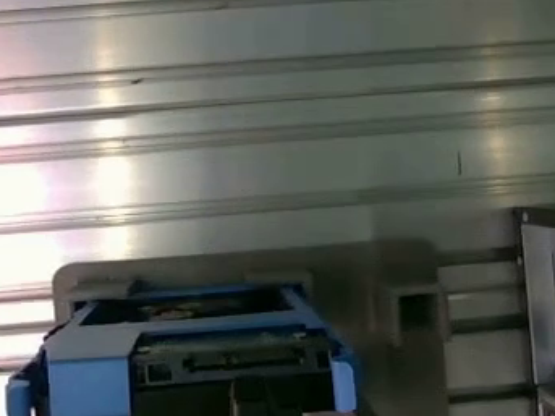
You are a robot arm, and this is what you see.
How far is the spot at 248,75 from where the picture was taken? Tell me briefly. The camera is 0.371 metres from the spot at 248,75.
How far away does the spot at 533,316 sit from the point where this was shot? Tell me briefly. Approximately 0.382 metres.
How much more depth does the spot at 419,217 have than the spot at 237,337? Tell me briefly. by 0.145 metres
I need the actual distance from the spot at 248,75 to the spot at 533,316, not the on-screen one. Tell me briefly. About 0.213 metres.
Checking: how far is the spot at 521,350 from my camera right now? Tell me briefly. Depth: 0.394 metres.
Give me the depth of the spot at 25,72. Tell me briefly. 0.357 metres.
